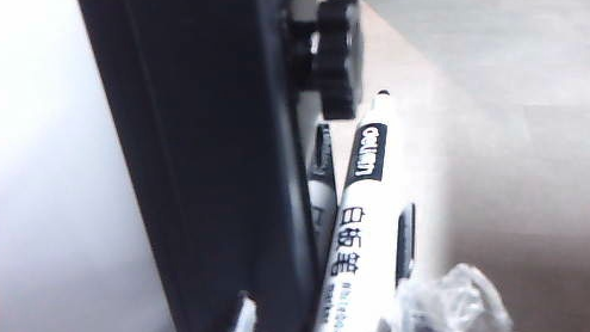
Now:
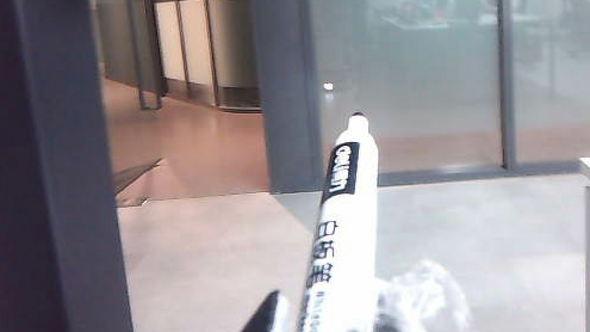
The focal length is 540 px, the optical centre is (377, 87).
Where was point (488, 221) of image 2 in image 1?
[579, 29]
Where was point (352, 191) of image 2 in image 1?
moved
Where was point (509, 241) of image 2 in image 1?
out of view
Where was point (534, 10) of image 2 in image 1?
out of view
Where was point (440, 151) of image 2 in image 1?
out of view
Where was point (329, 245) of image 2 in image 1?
on the gripper
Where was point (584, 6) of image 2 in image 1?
out of view
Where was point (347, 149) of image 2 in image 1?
moved
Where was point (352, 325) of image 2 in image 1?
on the gripper
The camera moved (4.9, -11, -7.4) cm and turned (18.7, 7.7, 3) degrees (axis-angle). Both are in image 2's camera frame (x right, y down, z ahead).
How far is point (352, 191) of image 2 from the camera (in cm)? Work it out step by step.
Match in image 1: it moved, so can't triangulate
Estimated depth ≈ 13.7 cm
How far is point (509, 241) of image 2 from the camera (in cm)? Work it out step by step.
Match in image 1: out of view, so can't triangulate
Estimated depth ≈ 213.1 cm
